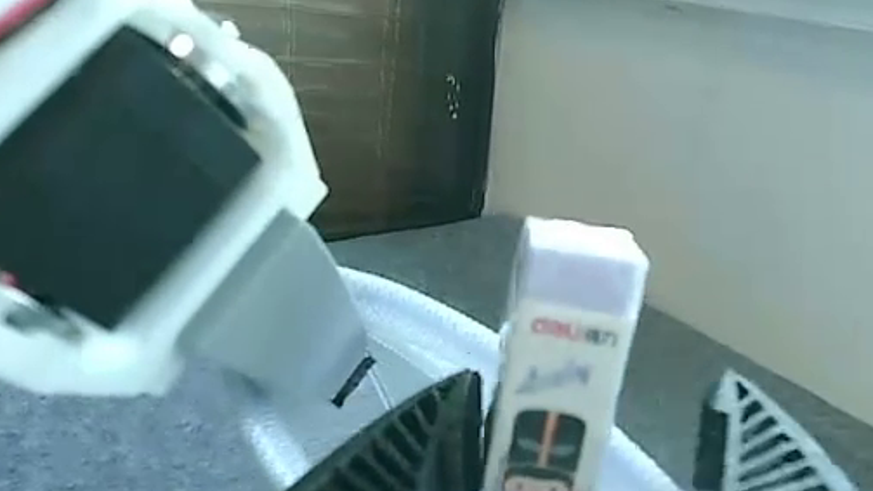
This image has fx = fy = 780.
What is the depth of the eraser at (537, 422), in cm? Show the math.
True span ~ 1.8 cm
Edges: (493, 414), (608, 437)
Span in pixels = sqrt((608 - 493)**2 + (437 - 414)**2) = 117 px
Distance = focal length * true span / span in pixels = 780 * 1.8 / 117 = 12.0 cm
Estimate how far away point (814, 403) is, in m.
0.52
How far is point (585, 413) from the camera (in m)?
0.12
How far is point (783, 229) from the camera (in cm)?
52.7
